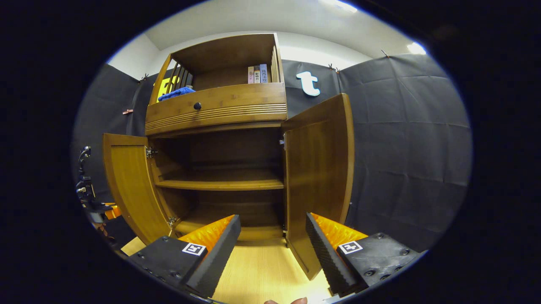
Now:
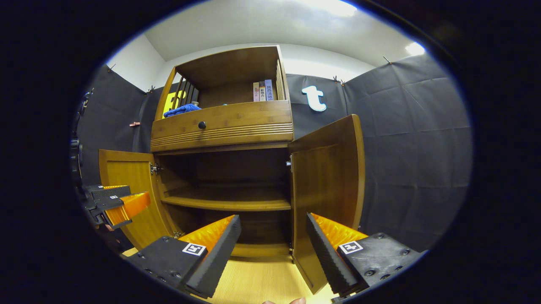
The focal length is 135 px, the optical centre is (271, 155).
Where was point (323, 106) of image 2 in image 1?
[317, 91]
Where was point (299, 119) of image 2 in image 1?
[293, 102]
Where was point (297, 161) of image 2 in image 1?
[290, 139]
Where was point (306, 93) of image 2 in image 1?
[300, 78]
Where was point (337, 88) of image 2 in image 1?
[332, 75]
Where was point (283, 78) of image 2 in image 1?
[279, 63]
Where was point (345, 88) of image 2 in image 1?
[340, 75]
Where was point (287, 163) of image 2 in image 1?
[280, 141]
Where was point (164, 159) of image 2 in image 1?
[158, 142]
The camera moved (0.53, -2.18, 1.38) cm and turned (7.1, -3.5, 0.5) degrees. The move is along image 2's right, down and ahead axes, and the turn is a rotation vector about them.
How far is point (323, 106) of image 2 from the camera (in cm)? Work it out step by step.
In image 1: (317, 91)
Lens distortion: too large to triangulate
Depth ~ 104.1 cm
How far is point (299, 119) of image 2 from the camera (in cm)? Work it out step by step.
In image 1: (293, 102)
Lens distortion: too large to triangulate
Depth ~ 102.6 cm
